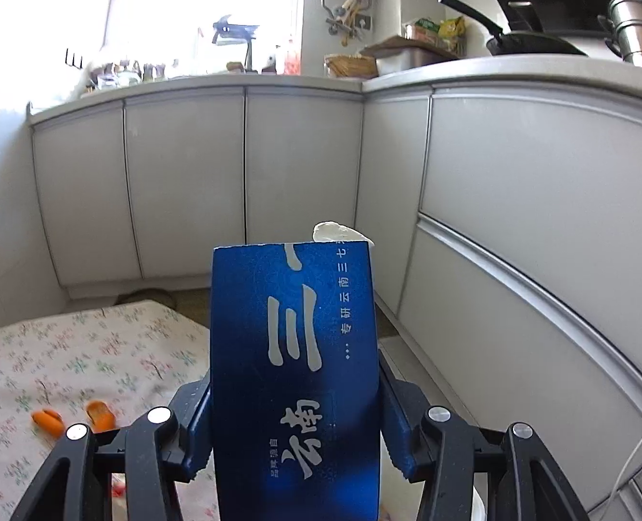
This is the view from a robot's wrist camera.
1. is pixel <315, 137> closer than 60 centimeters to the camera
no
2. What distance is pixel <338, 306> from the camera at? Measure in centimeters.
The camera is 9.8 centimeters from pixel <338, 306>.
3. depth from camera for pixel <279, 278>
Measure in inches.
Depth: 3.8 inches.
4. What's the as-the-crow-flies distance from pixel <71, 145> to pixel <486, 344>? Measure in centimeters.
The distance is about 128.5 centimeters.
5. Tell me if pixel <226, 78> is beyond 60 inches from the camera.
no
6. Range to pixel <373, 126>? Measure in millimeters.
Somewhere near 889 millimeters.
